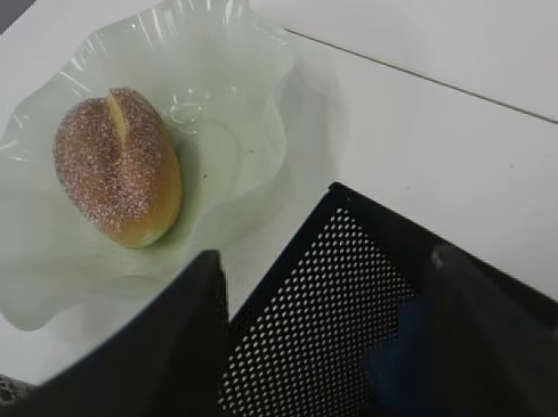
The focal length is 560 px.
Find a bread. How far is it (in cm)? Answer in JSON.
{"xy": [118, 165], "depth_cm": 30.5}
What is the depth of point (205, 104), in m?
0.382
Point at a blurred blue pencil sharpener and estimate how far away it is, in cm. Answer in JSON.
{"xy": [411, 352], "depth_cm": 20.8}
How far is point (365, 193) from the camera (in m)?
0.295
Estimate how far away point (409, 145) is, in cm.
30.0
